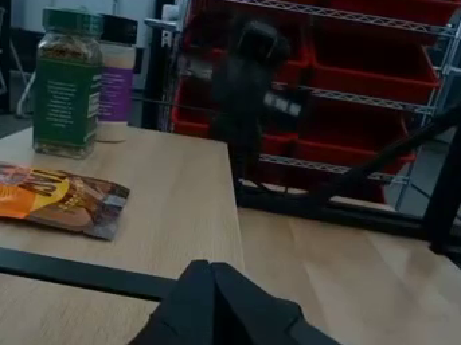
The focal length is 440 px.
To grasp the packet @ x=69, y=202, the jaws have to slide left.
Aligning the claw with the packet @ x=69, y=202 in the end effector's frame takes 69 millimeters to the left and 26 millimeters down.
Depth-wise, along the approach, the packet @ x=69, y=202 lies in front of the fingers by 136 millimeters.
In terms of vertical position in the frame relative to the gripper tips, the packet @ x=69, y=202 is further up.
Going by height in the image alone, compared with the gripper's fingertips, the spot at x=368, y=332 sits lower.
